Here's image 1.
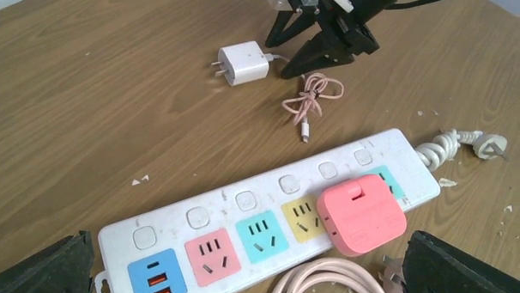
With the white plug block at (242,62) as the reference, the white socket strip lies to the left in the picture.
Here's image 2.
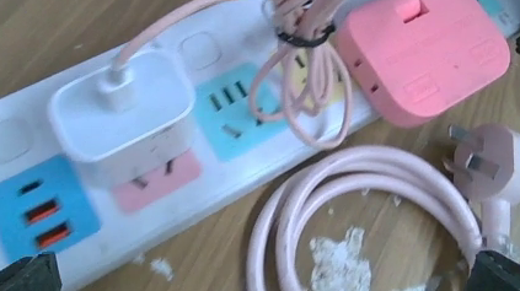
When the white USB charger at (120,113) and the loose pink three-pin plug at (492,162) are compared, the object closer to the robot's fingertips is the white USB charger.
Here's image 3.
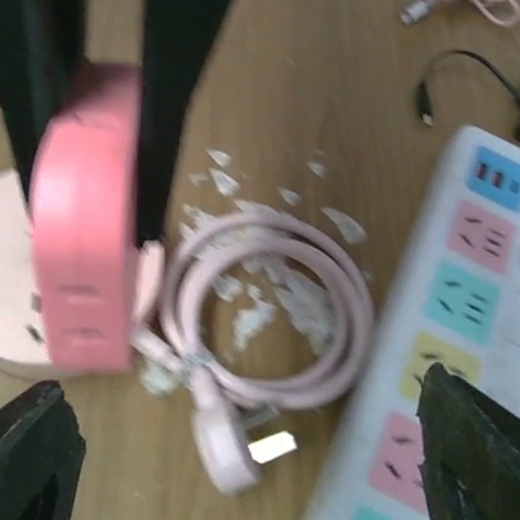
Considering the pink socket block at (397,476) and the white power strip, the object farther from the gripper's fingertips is the white power strip.
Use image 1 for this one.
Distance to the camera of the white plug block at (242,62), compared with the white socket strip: farther.
